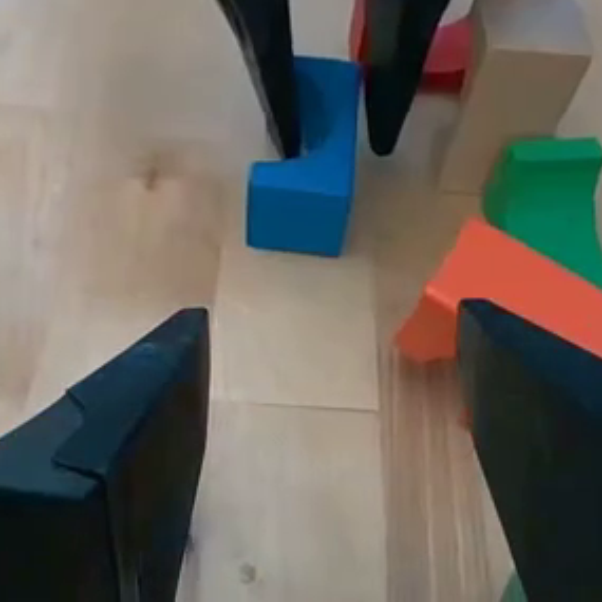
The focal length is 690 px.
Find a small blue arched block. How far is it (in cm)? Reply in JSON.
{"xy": [294, 212], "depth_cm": 19.9}
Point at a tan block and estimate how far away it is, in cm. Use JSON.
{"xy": [518, 83], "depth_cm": 19.3}
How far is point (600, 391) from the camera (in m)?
0.073
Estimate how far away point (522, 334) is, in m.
0.090
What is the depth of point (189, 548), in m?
0.159
